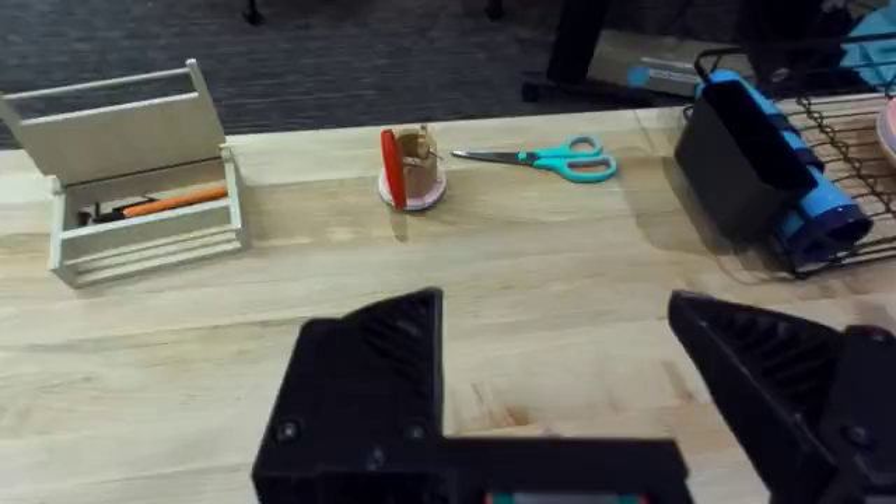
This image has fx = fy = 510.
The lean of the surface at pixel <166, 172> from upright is 9 degrees.
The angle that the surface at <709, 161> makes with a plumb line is 6 degrees.
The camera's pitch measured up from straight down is 33 degrees.
